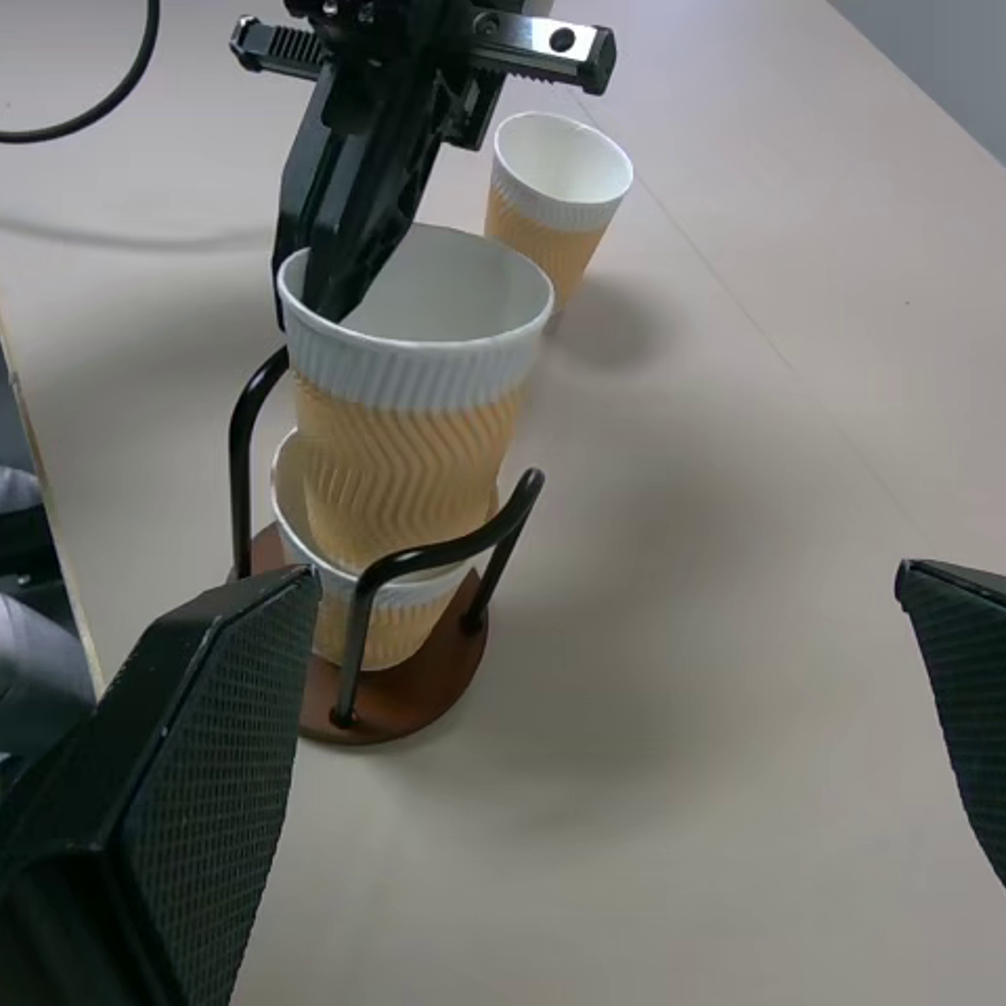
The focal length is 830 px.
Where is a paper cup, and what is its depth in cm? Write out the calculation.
Location: (562, 179)
Edges: (493, 177), (601, 233)
Span in the image = sqrt((601 - 493)^2 + (233 - 177)^2) = 122 px
Real span ≈ 6.5 cm
Depth = focal length * real span / span in the image = 830 * 6.5 / 122 = 44.2 cm
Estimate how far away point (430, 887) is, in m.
0.297
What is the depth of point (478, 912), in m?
0.296
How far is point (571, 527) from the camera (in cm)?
40.0
